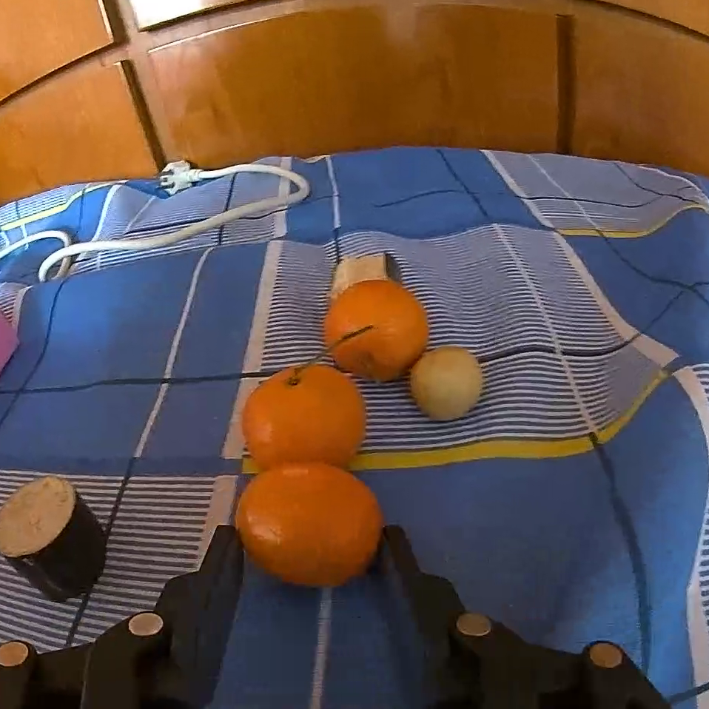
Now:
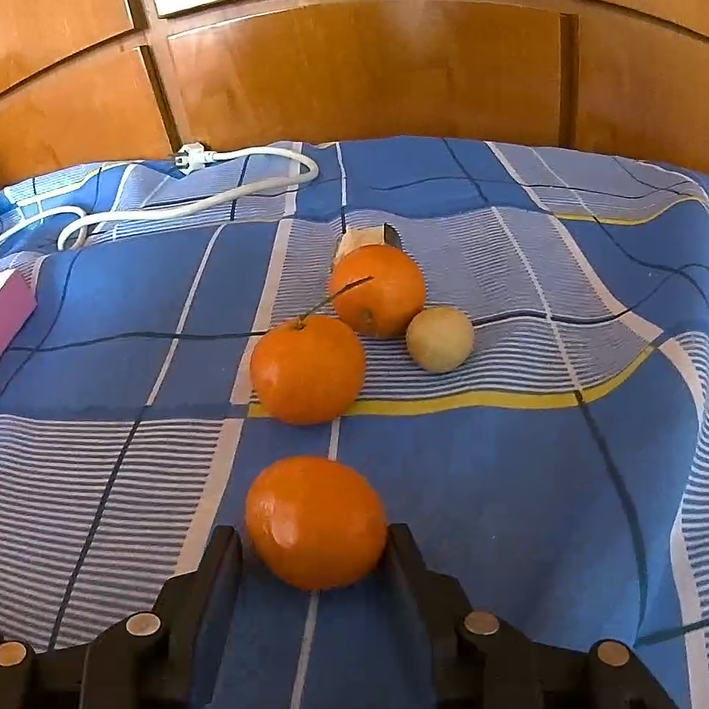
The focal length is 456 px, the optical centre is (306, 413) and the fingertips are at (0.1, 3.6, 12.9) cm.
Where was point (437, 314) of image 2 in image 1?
[443, 358]
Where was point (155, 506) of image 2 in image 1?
[149, 573]
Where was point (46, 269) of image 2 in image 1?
[29, 302]
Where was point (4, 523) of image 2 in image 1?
out of view
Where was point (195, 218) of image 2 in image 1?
[181, 245]
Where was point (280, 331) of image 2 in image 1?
[274, 384]
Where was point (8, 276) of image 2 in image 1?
out of view
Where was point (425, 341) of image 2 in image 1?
[431, 387]
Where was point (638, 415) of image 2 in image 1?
[651, 452]
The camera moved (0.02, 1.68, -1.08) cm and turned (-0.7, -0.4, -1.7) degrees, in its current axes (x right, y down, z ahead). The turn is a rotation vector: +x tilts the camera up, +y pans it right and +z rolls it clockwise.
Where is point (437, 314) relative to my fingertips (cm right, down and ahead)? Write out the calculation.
Same point in image 1: (443, 358)
Lens distortion: small
Without the rotation = (443, 358) rotated by (0.7, 0.4, 1.7) degrees = (448, 356)
Parallax in y = 356 − 314 = 42 px
Pixels from centre = 356 − 413 = -57 px
Depth = (focal length × move down − pixels from centre × move ahead) ÷ parallax = (456 × 1.68 − (-57) × (-1.08)) ÷ 42 = (766.08 − 61.56) ÷ 42 = 704.52 ÷ 42 = 16.8 cm
Right of the camera ≈ 5.1 cm
Down from the camera ≈ -3.8 cm
From the fingertips = (right, down, depth) − fingertips = (5.1, -3.8, 16.8) − (0.1, 3.6, 12.9) = (5.0, -7.4, 3.9) cm
If I closed now, would that point be between the fingertips? no
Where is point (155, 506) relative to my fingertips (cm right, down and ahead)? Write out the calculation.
Same point in image 1: (149, 573)
Lens distortion: too large to triangulate
Estimated depth ≈ 14.7 cm
Right of the camera ≈ -5.2 cm
Down from the camera ≈ 3.2 cm
From the fingertips = (right, down, depth) − fingertips = (-5.2, 3.2, 14.7) − (0.1, 3.6, 12.9) = (-5.3, -0.4, 1.8) cm
If I closed now, would that point be between the fingertips? no
